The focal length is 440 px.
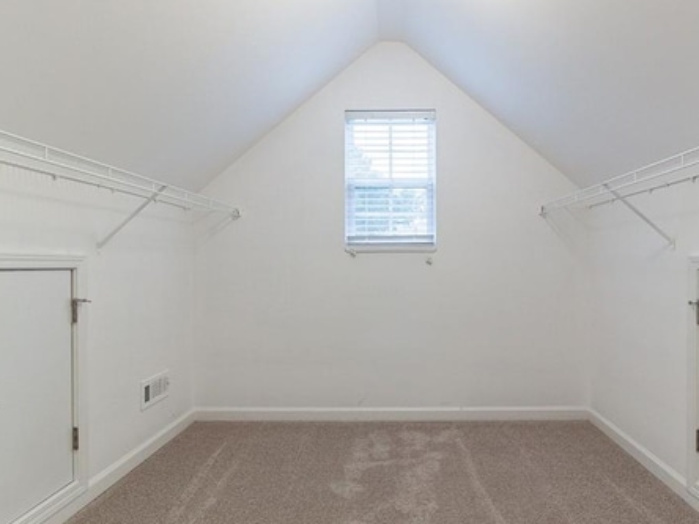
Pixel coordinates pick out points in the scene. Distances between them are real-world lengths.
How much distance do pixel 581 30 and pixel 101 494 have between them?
10.4ft

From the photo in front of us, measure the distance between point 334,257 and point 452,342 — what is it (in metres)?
1.10

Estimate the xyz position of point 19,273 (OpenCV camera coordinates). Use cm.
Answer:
(-133, 4, 196)

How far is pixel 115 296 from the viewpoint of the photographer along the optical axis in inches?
101

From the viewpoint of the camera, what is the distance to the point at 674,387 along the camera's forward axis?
2148mm

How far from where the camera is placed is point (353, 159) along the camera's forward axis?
134 inches

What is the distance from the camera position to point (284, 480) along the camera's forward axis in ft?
7.97

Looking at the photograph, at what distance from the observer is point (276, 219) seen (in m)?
3.42

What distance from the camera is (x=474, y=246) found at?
128 inches

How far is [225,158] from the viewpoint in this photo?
325cm

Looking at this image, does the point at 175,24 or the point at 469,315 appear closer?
the point at 175,24

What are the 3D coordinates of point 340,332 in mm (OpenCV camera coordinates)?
(-51, 534, 3368)

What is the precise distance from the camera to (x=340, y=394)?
132 inches

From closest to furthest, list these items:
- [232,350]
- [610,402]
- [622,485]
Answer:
[622,485] < [610,402] < [232,350]

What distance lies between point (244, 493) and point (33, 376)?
43.1 inches

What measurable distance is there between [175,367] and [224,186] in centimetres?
135

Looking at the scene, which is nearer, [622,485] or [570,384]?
[622,485]

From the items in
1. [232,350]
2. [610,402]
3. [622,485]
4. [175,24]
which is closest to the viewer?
[175,24]

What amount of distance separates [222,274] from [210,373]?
2.47 ft

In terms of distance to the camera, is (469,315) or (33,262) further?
(469,315)

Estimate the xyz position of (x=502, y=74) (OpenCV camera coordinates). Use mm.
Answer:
(913, -1108, 2510)

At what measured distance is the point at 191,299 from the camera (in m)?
3.46

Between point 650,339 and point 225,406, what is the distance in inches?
115
